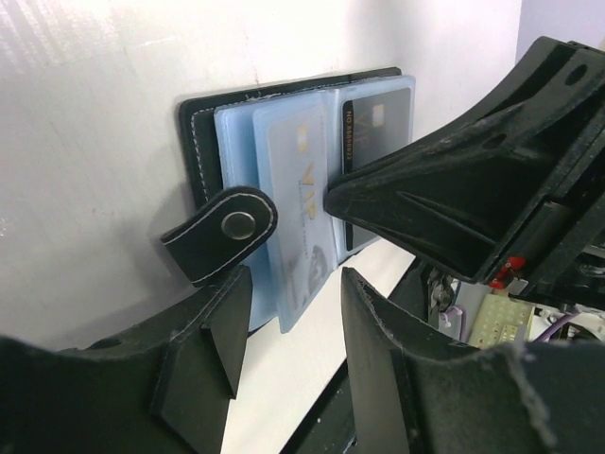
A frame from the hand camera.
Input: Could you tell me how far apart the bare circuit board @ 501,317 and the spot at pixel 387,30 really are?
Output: Close to 60.8 centimeters.
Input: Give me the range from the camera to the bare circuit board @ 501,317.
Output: Maybe 65.7 centimeters.
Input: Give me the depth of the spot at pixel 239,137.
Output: I'd say 12.6 centimeters.
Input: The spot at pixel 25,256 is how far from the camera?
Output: The depth is 9.1 centimeters.
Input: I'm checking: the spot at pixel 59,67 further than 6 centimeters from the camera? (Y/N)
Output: Y
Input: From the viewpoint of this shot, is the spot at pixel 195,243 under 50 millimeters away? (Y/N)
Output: N
